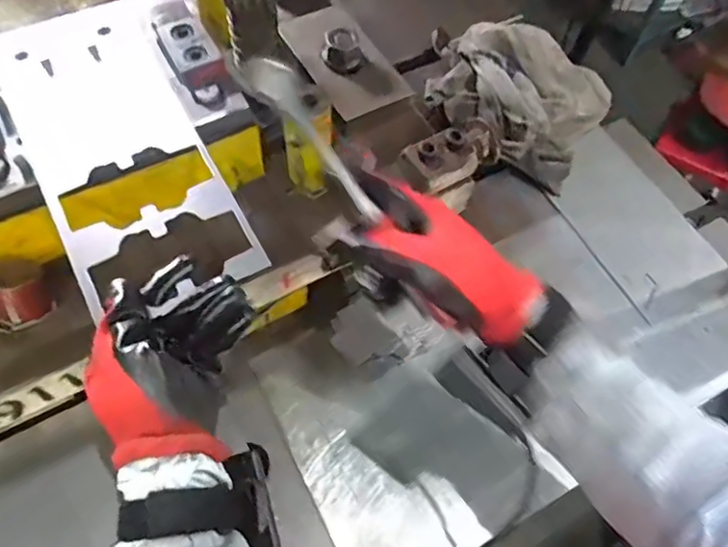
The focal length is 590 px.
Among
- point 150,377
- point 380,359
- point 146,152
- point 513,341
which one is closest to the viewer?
point 150,377

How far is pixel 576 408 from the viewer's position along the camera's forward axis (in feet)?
1.249

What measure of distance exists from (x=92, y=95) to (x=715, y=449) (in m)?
0.522

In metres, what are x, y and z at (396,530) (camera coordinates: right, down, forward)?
(0.029, 0.233, 0.538)

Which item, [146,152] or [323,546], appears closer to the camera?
[146,152]

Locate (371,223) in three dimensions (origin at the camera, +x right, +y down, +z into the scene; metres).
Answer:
(0.005, -0.033, 0.398)

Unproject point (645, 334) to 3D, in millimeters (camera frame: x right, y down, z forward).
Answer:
(308, 67, 647)

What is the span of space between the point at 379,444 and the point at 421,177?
0.932 ft

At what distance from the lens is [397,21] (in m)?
0.960

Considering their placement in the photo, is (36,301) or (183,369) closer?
(183,369)

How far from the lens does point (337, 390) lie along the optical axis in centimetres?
60.6

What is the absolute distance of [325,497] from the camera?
0.548 m

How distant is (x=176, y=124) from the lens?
1.555ft

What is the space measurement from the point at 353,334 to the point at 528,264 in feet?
0.846

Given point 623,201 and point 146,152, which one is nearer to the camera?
point 146,152

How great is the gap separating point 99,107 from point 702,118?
105.0 cm

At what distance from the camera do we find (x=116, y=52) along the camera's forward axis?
507 millimetres

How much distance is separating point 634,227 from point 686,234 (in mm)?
69

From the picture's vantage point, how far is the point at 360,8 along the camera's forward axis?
0.961 m

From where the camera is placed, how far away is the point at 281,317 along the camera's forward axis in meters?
0.599

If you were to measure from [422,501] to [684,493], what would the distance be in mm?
252

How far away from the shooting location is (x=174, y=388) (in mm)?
357

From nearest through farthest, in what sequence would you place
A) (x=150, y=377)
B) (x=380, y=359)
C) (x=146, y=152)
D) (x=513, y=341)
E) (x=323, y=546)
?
(x=150, y=377), (x=513, y=341), (x=146, y=152), (x=323, y=546), (x=380, y=359)
